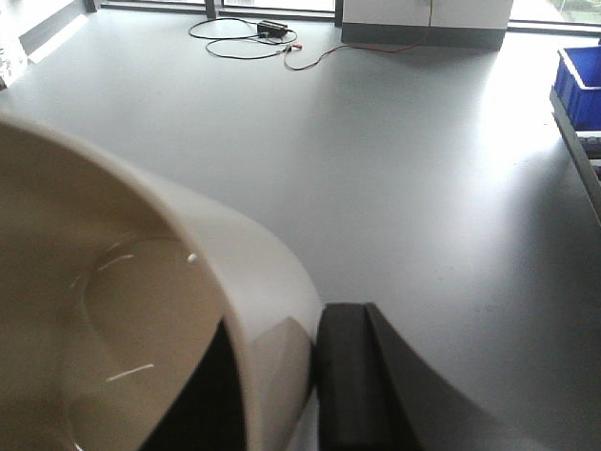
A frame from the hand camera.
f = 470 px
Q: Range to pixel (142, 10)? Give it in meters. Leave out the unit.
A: 3.027
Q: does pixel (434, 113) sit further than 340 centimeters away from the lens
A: no
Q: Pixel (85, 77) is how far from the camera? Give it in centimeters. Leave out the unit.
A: 237.5
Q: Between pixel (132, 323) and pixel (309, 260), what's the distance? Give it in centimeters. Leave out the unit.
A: 130.5
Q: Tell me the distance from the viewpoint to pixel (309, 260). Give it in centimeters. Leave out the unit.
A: 146.3
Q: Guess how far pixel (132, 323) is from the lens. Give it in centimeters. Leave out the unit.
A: 16.3
